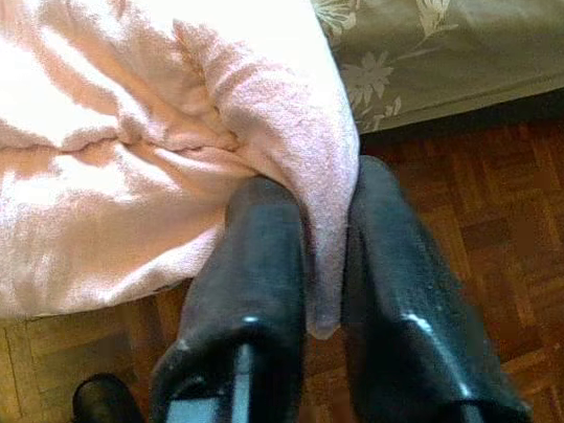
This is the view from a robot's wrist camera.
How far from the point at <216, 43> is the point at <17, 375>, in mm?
About 695 mm apart.

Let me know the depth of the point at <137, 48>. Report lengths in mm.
Approximately 96 mm.

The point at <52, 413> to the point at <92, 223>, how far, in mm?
I get 642 mm.

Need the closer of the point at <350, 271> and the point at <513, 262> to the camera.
Looks like the point at <350, 271>.

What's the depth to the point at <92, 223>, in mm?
Maybe 110 mm.

